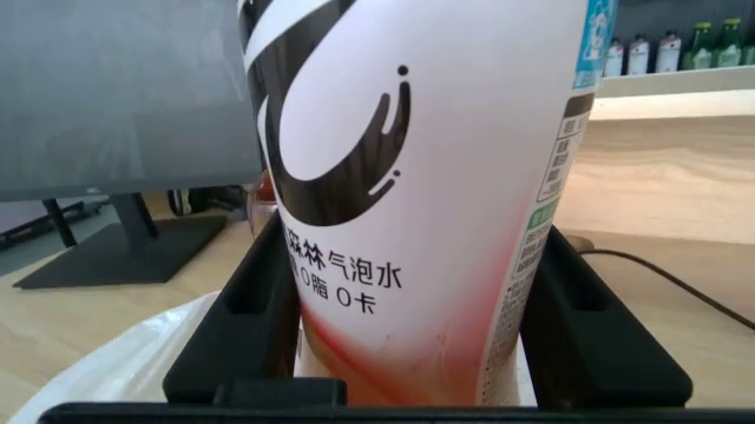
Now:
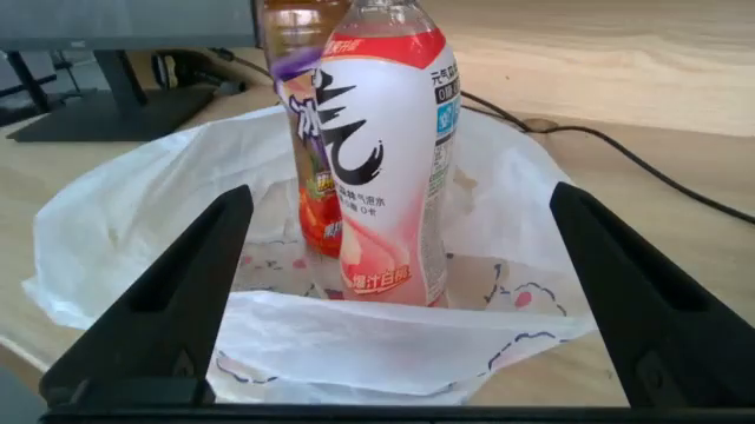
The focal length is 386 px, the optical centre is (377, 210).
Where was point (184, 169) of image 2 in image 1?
[176, 351]
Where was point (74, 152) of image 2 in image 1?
[78, 298]
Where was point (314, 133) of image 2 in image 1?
hidden
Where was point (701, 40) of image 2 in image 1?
[736, 152]
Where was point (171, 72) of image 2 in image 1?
[185, 200]
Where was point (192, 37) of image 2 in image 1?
[202, 177]
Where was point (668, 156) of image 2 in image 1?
[730, 277]
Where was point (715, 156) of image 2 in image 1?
out of view
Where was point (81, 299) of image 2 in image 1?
out of view
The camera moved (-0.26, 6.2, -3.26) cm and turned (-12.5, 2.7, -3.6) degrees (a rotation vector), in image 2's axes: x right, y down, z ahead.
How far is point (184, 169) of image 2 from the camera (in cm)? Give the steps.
Match in image 1: (176, 351)
Lens distortion: small
With the camera's turn undone = (176, 351) rotated by (12.5, -2.7, 3.6) degrees = (157, 251)
Parallax in y = 251 − 169 = 82 px
Pixels from centre = 251 − 210 = 41 px
Depth = (focal length × move down − pixels from centre × move ahead) / parallax = (386 × 6.2 − 41 × (-3.26)) / 82 = (2393.2 − (-133.66)) / 82 = 2526.86 / 82 = 30.8 cm
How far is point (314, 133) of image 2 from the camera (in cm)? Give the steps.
Match in image 1: hidden, so can't triangulate
Estimated depth ≈ 24.2 cm
